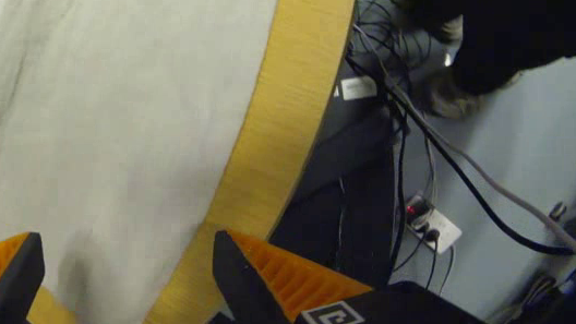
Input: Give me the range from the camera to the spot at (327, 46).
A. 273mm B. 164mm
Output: B
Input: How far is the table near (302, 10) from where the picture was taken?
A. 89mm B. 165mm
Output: B
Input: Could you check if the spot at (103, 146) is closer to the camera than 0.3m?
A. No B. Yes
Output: B
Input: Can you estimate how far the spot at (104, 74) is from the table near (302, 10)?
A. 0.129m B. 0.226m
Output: A
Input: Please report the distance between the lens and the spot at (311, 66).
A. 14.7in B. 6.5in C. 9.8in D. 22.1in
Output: B
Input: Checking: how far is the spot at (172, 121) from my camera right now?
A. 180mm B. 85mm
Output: A
